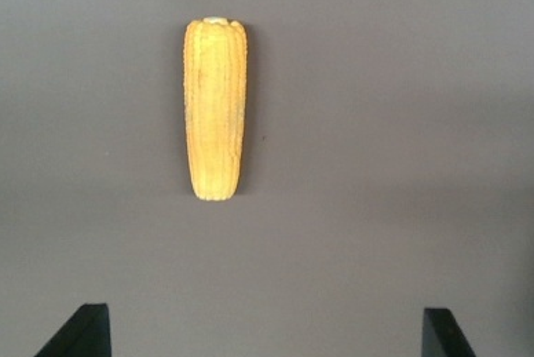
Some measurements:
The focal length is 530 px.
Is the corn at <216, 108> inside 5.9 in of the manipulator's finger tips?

Nope

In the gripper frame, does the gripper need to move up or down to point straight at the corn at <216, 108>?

Up

